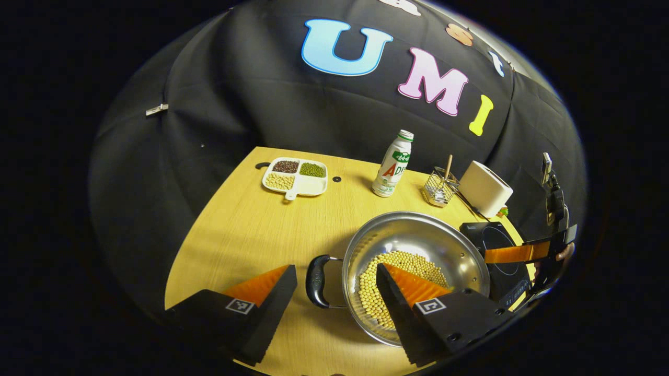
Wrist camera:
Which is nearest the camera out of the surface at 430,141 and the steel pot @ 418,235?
the steel pot @ 418,235
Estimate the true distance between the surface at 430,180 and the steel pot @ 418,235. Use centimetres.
29.0 centimetres
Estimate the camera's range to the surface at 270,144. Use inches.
22.8 inches
